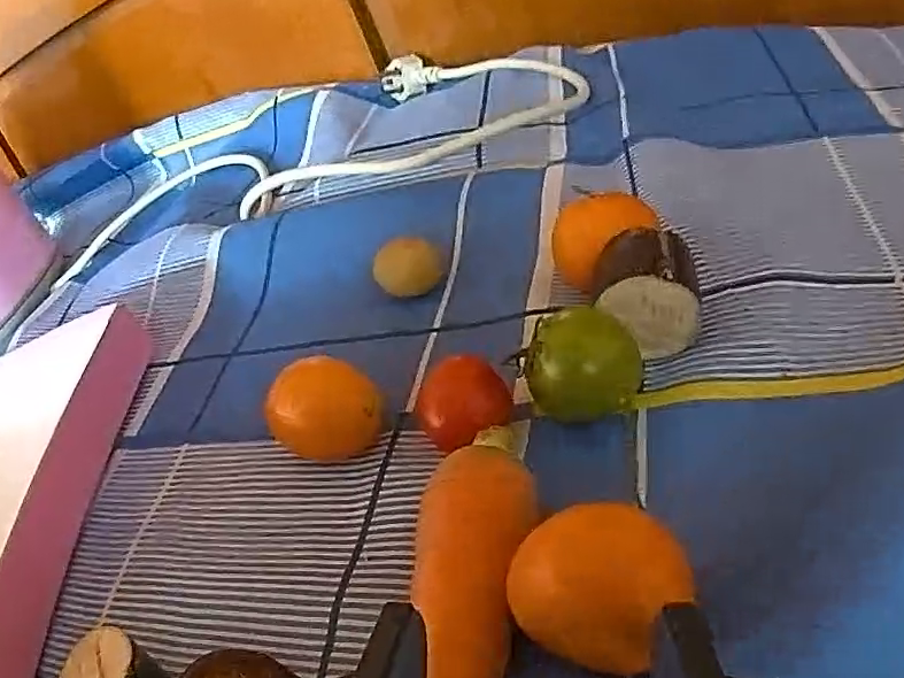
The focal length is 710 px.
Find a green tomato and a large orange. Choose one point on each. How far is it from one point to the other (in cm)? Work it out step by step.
Green tomato: at (580, 359), depth ~ 19.6 cm
Large orange: at (324, 410), depth ~ 21.2 cm
Difference in the image plane ~ 7.9 cm
Depth difference = 21.2 - 19.6 = 1.6 cm
Distance = sqrt(difference in the image plane**2 + depth difference**2) = sqrt(7.9**2 + 1.6**2) = 8.1 cm
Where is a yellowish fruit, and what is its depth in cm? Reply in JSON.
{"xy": [408, 264], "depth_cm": 27.1}
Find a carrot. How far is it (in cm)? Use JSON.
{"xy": [478, 509], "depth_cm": 16.9}
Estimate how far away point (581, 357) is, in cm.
19.6
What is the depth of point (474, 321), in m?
0.261
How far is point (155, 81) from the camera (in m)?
0.452
